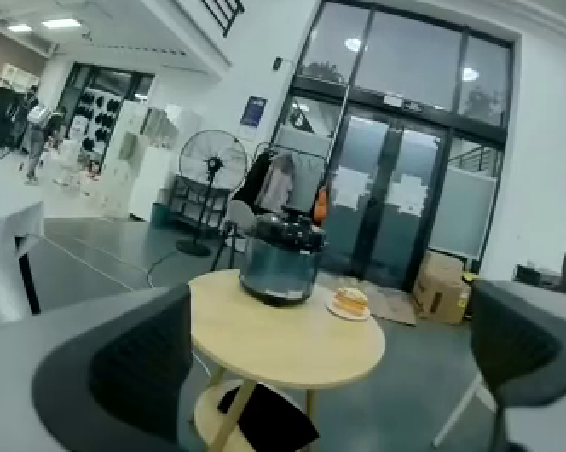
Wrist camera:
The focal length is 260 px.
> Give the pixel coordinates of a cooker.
(278, 260)
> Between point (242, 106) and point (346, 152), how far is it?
Estimated: 1.69 meters.
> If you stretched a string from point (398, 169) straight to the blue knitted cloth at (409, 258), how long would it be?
No blue knitted cloth in view, so I can't say.
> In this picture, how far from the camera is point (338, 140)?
Somewhere near 3.53 meters.
